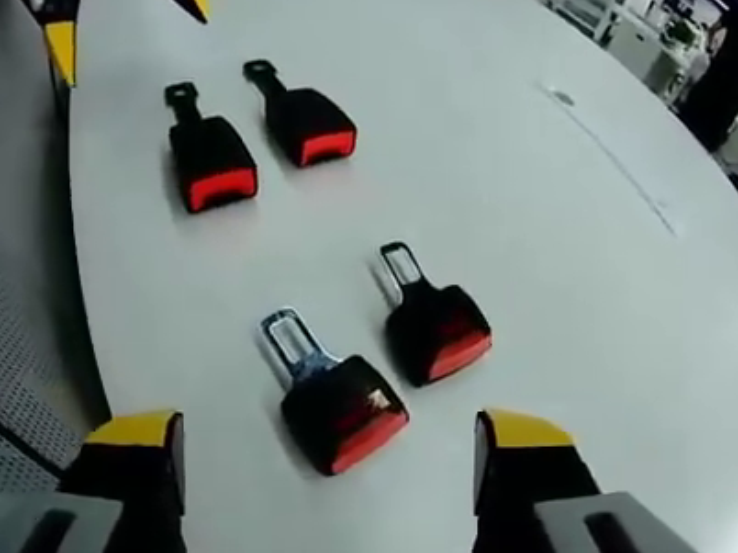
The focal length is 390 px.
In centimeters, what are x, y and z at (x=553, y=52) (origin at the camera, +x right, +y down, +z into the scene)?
(41.4, -46.3, 66.4)

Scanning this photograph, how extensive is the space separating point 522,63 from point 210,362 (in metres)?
0.658

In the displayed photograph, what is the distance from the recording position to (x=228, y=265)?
0.751ft

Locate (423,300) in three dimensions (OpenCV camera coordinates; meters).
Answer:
(0.033, 0.014, 0.233)

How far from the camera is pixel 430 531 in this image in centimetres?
18.1

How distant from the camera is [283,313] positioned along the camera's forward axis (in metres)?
0.223

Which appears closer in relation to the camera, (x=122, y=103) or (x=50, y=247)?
(x=50, y=247)

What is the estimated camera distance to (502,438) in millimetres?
94

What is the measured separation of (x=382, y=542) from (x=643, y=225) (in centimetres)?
48.5

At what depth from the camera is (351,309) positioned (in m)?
0.238

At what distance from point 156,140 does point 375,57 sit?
0.935 feet

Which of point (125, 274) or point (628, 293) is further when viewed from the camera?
point (628, 293)

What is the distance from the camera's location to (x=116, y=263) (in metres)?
0.205

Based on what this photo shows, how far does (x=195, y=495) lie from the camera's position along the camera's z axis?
0.514ft

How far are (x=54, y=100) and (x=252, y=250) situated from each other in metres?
0.274

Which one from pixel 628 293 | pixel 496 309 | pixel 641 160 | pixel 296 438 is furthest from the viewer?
pixel 641 160

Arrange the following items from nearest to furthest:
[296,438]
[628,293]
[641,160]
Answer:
1. [296,438]
2. [628,293]
3. [641,160]

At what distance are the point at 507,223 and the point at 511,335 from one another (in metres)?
0.109

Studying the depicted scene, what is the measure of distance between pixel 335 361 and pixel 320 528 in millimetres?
92

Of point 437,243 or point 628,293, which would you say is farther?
point 628,293

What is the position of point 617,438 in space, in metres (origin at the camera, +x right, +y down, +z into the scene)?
(0.206, 0.131, 0.248)

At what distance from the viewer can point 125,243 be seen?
0.213 metres

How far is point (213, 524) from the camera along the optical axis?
15.2 centimetres
